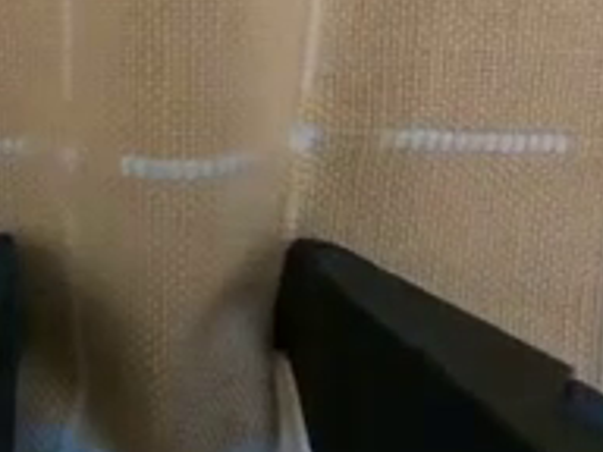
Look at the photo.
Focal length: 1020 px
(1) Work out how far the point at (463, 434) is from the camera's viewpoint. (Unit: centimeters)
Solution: Around 7.5 cm.
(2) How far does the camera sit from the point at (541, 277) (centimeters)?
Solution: Around 12.1 cm.
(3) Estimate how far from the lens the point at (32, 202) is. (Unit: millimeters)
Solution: Around 106 mm.
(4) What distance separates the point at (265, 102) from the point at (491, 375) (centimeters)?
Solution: Around 3.7 cm.
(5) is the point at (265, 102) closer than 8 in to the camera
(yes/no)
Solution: Yes.
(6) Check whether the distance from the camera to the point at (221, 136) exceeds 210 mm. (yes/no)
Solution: No.
